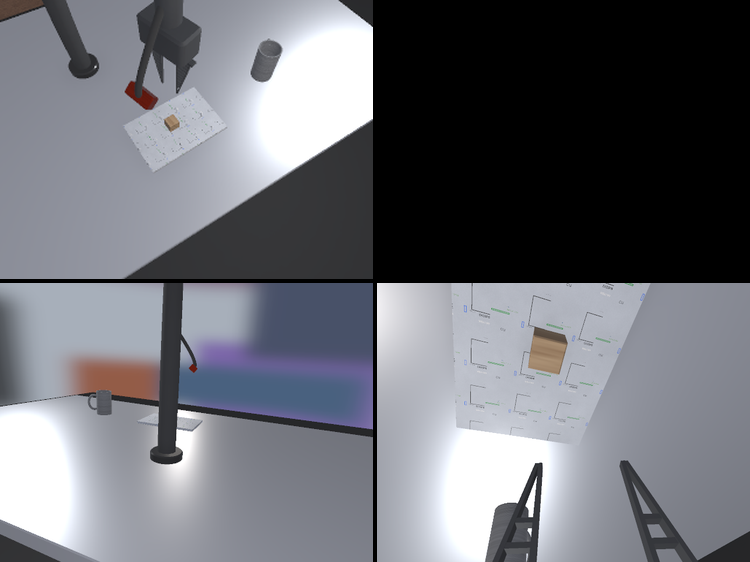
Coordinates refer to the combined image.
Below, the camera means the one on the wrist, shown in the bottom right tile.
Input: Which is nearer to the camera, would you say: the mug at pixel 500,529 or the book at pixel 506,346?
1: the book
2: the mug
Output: 1
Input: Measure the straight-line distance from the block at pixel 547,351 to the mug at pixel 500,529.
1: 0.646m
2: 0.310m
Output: 2
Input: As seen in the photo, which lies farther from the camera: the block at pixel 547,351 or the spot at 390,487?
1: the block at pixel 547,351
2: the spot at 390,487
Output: 2
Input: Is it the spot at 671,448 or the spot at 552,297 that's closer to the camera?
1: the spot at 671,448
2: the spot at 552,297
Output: 2
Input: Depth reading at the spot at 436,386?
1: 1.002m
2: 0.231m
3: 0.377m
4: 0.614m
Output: 2
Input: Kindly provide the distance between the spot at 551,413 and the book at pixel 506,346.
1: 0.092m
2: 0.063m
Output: 1
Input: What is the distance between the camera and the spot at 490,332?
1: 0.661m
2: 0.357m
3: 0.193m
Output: 3
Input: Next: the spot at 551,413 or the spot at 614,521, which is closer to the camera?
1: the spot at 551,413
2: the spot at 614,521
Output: 1
